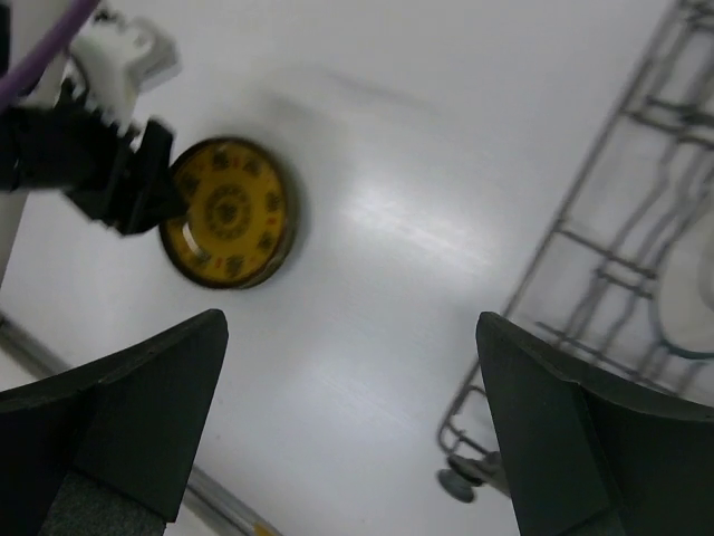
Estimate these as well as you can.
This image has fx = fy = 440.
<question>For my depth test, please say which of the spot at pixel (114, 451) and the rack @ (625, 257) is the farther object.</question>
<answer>The rack @ (625, 257).</answer>
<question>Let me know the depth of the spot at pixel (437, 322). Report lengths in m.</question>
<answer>0.382 m.</answer>
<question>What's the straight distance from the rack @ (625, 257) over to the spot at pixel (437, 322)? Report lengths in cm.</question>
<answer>15.5 cm.</answer>
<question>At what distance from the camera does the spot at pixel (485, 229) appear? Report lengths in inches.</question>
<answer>14.5 in.</answer>
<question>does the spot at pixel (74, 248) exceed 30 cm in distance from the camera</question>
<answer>Yes.</answer>
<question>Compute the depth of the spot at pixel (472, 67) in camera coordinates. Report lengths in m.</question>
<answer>0.372 m.</answer>
